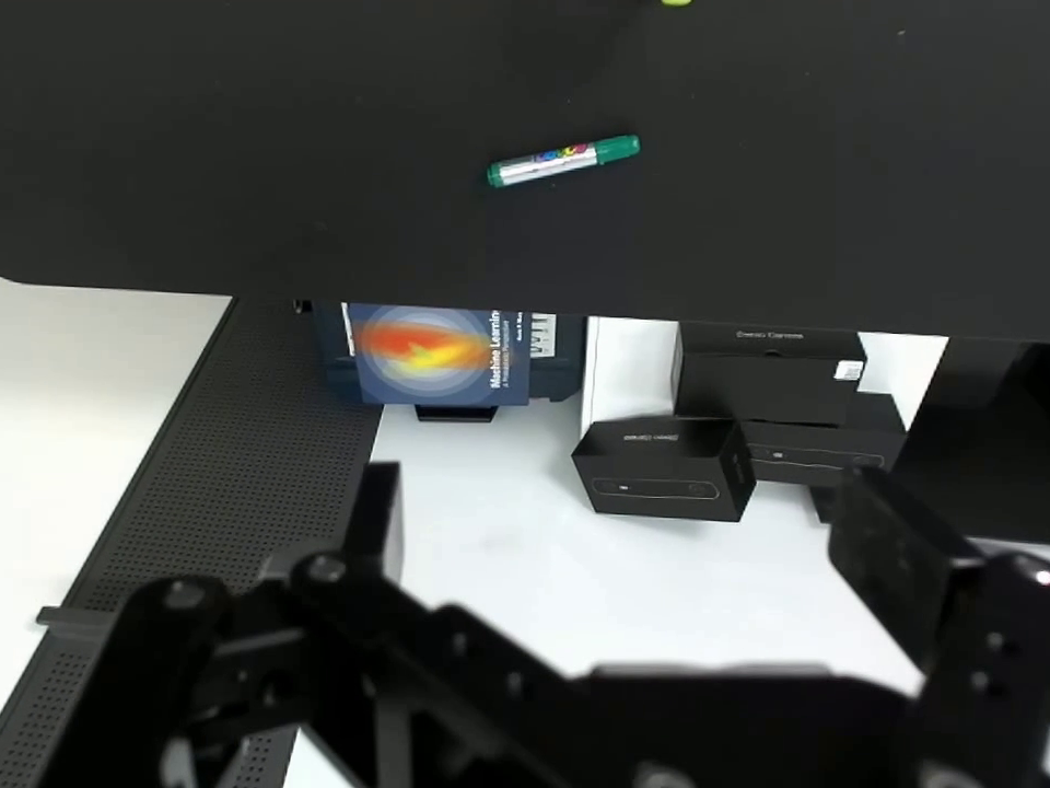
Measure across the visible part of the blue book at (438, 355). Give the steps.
True size ≈ 23.4 cm
Edge pixels: (354, 352), (528, 360)
Size in the image = sqrt((528 - 354)^2 + (360 - 352)^2) = 174 px
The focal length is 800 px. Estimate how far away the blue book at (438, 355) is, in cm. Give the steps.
Distance = focal length * true size / size in the image = 800 * 23.4 / 174 = 107.6 cm
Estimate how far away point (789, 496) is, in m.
1.122
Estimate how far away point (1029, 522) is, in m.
1.067
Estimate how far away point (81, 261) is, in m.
0.748
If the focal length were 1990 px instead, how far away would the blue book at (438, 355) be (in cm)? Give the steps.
Distance = focal length * true size / size in the image = 1990 * 23.4 / 174 = 267.6 cm
